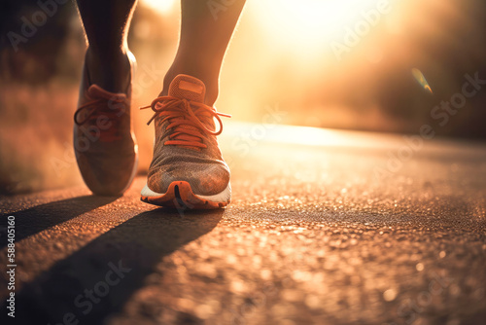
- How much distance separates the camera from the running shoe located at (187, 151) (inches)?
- 32.5 inches.
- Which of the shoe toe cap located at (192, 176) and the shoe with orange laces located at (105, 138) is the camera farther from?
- The shoe with orange laces.
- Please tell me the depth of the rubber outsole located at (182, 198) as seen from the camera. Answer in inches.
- 30.2 inches.
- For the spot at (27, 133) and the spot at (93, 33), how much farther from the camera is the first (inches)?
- 9.8 inches.
